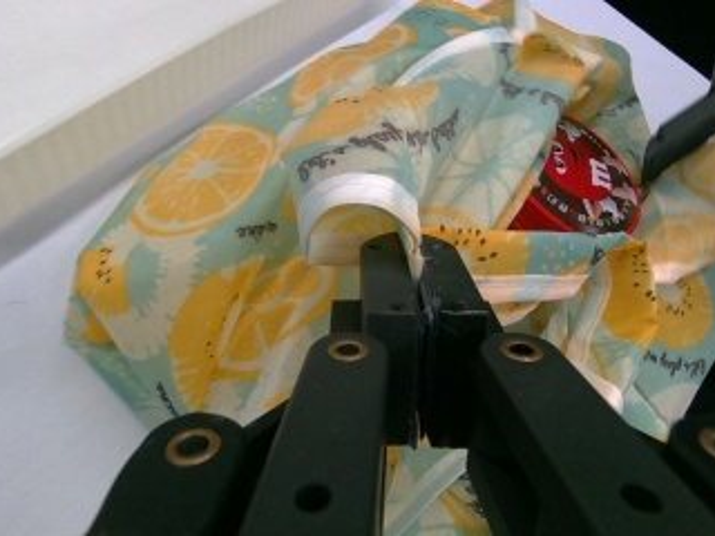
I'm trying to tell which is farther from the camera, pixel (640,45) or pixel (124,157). pixel (640,45)
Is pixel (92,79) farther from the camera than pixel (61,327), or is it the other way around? pixel (92,79)
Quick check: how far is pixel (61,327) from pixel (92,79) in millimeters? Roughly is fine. 118
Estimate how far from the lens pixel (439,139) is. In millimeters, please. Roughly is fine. 140
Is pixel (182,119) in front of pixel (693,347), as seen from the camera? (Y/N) N
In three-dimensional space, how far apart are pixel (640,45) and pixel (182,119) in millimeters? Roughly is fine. 407
